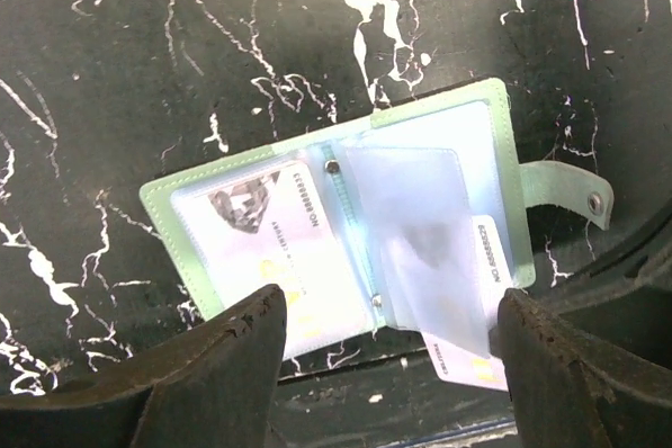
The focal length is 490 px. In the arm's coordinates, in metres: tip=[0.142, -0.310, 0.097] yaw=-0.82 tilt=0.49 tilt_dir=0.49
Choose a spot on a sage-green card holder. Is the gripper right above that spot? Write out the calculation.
Sage-green card holder: pixel (331, 213)
Spot straight below the gripper: (368, 214)
Error right in the image ≈ -0.017 m
Error up in the image ≈ 0.001 m
Image right, in the arm's axes = (cos(yaw), sin(yaw)) = (cos(-0.82), sin(-0.82)) = (0.682, -0.731)
Image up, in the arm's axes = (-sin(yaw), cos(yaw)) = (0.731, 0.682)
Move = error right × image right + error up × image up = -0.017 × (0.682, -0.731) + 0.001 × (0.731, 0.682) = (-0.011, 0.013) m
Goal = tip + move = (0.142, -0.310) + (-0.011, 0.013) = (0.131, -0.297) m
Distance to move = √((-0.011)² + 0.013²) = 0.017 m
Lined up (within 0.02 m)? 0.017 < 0.02, so yes
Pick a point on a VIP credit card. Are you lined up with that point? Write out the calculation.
VIP credit card: pixel (256, 217)
Spot straight below the gripper: (368, 214)
Error right in the image ≈ -0.048 m
Error up in the image ≈ 0.001 m
Image right, in the arm's axes = (cos(yaw), sin(yaw)) = (cos(-0.82), sin(-0.82)) = (0.682, -0.731)
Image up, in the arm's axes = (-sin(yaw), cos(yaw)) = (0.731, 0.682)
Move = error right × image right + error up × image up = -0.048 × (0.682, -0.731) + 0.001 × (0.731, 0.682) = (-0.032, 0.036) m
Goal = tip + move = (0.142, -0.310) + (-0.032, 0.036) = (0.110, -0.274) m
Distance to move = √((-0.032)² + 0.036²) = 0.048 m
Lined up (within 0.02 m)? 0.048 ≥ 0.02, so no
